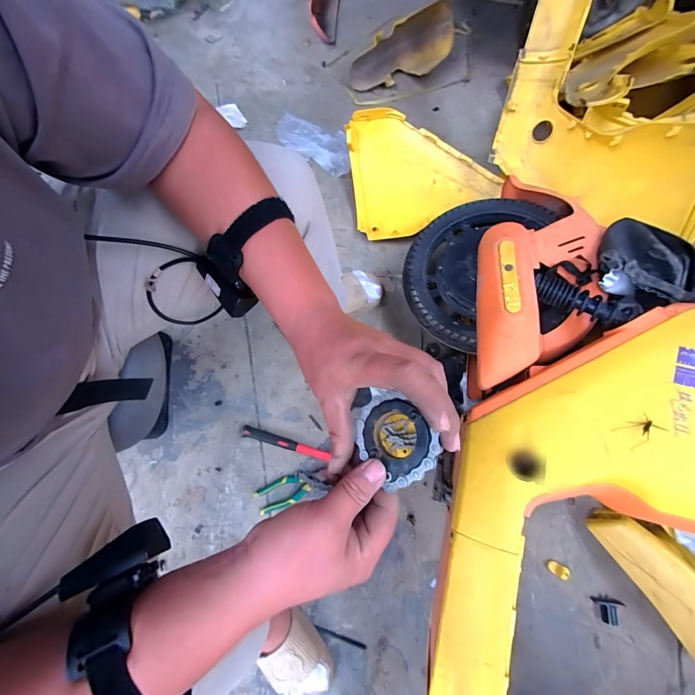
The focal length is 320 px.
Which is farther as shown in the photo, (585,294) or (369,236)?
(369,236)

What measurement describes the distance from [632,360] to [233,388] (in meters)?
0.805

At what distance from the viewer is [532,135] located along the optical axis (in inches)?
29.80

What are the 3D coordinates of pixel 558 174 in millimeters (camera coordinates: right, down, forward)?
(498, -407, 756)

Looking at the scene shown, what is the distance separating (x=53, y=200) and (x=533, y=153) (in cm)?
92.1

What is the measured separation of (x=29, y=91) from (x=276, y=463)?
0.733 meters

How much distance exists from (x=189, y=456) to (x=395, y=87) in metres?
1.255

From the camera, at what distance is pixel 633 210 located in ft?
2.282

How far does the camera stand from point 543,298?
1.989 ft

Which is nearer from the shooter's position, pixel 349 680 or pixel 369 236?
pixel 349 680

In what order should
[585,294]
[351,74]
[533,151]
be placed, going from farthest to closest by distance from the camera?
[351,74] > [533,151] > [585,294]

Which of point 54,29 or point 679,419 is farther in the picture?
point 679,419

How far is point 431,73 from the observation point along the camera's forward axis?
1.049 metres

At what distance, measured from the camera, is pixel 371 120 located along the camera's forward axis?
0.869 meters

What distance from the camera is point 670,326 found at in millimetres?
503

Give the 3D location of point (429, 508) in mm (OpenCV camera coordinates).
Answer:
(187, 368, 735)

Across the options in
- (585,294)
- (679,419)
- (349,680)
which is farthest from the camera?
(349,680)

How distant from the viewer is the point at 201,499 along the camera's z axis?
747 mm

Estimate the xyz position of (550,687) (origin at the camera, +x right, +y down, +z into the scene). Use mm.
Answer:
(415, 695, 656)

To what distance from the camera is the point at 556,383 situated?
1.747 ft

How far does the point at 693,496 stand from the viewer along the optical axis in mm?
447

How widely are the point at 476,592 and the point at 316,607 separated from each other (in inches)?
15.85

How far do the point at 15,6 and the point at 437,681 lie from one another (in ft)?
2.553
